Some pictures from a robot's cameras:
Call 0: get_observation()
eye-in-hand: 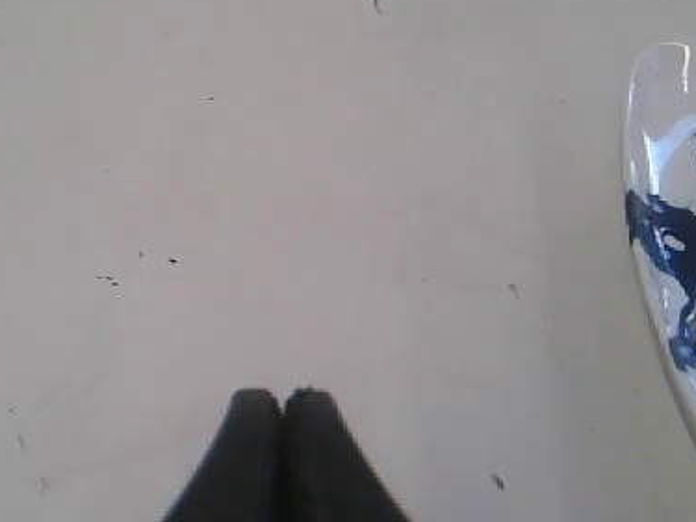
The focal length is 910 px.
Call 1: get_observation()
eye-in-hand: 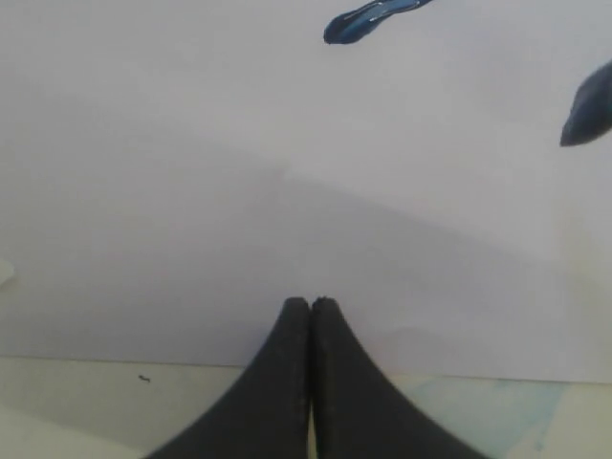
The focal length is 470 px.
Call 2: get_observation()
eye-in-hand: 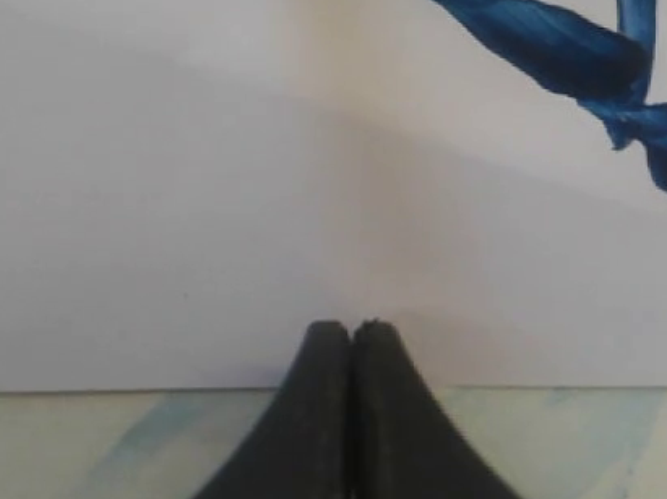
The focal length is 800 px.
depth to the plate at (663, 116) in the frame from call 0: 36.7cm
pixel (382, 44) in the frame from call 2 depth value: 14.0cm
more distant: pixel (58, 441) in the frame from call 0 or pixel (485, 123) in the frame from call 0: Pixel (485, 123) in the frame from call 0
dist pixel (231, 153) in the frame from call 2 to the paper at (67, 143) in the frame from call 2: 2.7cm
